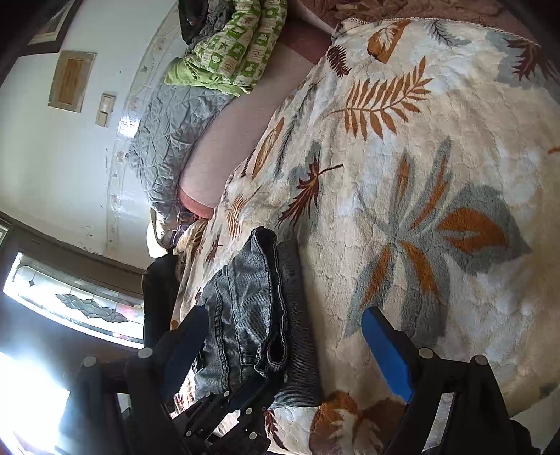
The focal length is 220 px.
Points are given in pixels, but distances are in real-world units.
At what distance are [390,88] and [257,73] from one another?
15.57 inches

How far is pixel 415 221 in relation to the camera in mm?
140

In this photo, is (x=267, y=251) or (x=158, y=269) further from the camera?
(x=158, y=269)

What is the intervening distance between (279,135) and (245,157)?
244 millimetres

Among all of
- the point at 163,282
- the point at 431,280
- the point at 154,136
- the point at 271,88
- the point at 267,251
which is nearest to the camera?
the point at 431,280

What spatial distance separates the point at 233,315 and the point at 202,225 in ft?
2.116

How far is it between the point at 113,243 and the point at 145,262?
0.292 m

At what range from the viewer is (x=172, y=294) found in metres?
0.832

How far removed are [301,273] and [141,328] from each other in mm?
1409

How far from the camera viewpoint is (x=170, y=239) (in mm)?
935

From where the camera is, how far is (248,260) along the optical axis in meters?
0.269

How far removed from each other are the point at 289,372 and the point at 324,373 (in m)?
0.032

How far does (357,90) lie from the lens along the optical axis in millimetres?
261

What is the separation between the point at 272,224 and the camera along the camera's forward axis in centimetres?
34.0

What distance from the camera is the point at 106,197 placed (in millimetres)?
998

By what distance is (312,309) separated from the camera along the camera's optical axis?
0.657 ft

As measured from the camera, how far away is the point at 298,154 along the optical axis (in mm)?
340

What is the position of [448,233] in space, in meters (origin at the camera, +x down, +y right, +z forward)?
(0.001, 0.112, 0.113)

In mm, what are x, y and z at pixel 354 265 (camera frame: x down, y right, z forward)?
(32, 64, 177)

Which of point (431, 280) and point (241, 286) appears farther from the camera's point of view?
point (241, 286)

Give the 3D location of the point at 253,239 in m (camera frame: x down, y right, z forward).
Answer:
(0.014, -0.032, 0.270)

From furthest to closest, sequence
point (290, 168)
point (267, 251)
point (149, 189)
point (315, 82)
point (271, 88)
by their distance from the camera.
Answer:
1. point (149, 189)
2. point (271, 88)
3. point (315, 82)
4. point (290, 168)
5. point (267, 251)

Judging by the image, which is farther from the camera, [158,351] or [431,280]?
[431,280]
